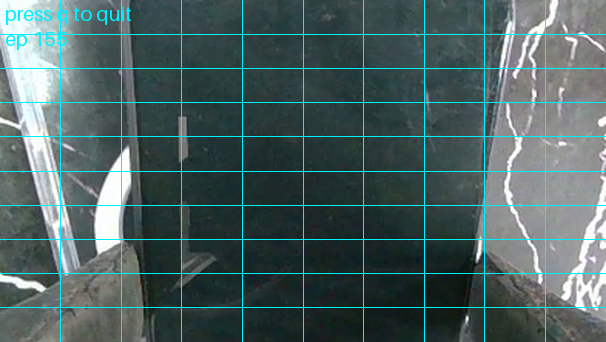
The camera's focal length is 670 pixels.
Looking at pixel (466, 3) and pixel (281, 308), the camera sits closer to pixel (466, 3).
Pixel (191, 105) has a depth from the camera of 0.126 m.
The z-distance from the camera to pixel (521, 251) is 0.256 m.
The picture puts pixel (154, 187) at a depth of 0.131 m.
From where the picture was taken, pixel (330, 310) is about 0.142 m away.
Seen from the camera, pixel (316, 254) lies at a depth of 0.137 m.
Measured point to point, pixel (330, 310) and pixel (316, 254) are 0.014 m apart.
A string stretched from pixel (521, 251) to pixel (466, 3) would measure 0.159 m.
